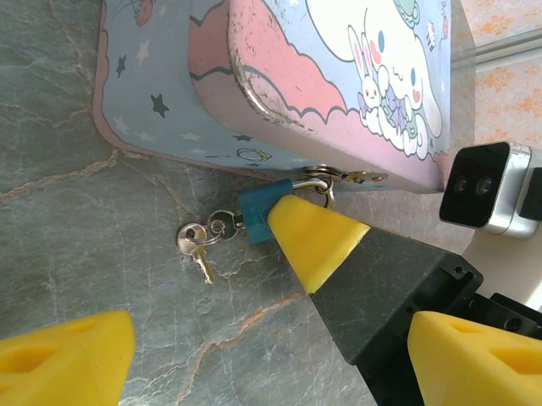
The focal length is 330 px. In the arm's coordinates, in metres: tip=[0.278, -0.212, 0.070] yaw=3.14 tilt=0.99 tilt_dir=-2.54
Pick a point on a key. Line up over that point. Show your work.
Key: at (201, 264)
Going straight down, the gripper lands at: (154, 296)
Error right in the picture: about 0.024 m
Error up in the picture: about 0.010 m
Picture right, in the arm's axes = (cos(yaw), sin(yaw)) = (cos(3.14), sin(3.14)) = (-1.000, 0.002)
Picture up, in the arm's axes = (-sin(yaw), cos(yaw)) = (-0.002, -1.000)
Move = error right * picture right + error up * picture up = 0.024 * (-1.000, 0.002) + 0.010 * (-0.002, -1.000) = (-0.024, -0.010) m
New position = tip + move = (0.278, -0.212) + (-0.024, -0.010) = (0.254, -0.222) m
Distance to move = sqrt((-0.024)^2 + (-0.010)^2) = 0.026 m
Lined up before the move (within 0.02 m)? 0.026 >= 0.02, so no
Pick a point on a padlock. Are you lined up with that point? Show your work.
Padlock: at (257, 211)
Going straight down, the gripper lands at: (154, 296)
Error right in the picture: about 0.039 m
Error up in the picture: about 0.033 m
Picture right, in the arm's axes = (cos(yaw), sin(yaw)) = (cos(3.14), sin(3.14)) = (-1.000, 0.002)
Picture up, in the arm's axes = (-sin(yaw), cos(yaw)) = (-0.002, -1.000)
Move = error right * picture right + error up * picture up = 0.039 * (-1.000, 0.002) + 0.033 * (-0.002, -1.000) = (-0.039, -0.033) m
New position = tip + move = (0.278, -0.212) + (-0.039, -0.033) = (0.239, -0.245) m
Distance to move = sqrt((-0.039)^2 + (-0.033)^2) = 0.051 m
Lined up (within 0.02 m)? 0.051 >= 0.02, so no
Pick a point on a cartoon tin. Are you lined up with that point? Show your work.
Cartoon tin: at (339, 76)
Going straight down, the gripper lands at: (154, 296)
Error right in the picture: about 0.014 m
Error up in the picture: about 0.071 m
Picture right, in the arm's axes = (cos(yaw), sin(yaw)) = (cos(3.14), sin(3.14)) = (-1.000, 0.002)
Picture up, in the arm's axes = (-sin(yaw), cos(yaw)) = (-0.002, -1.000)
Move = error right * picture right + error up * picture up = 0.014 * (-1.000, 0.002) + 0.071 * (-0.002, -1.000) = (-0.014, -0.071) m
New position = tip + move = (0.278, -0.212) + (-0.014, -0.071) = (0.264, -0.283) m
Distance to move = sqrt((-0.014)^2 + (-0.071)^2) = 0.072 m
Lined up (within 0.02 m)? 0.072 >= 0.02, so no
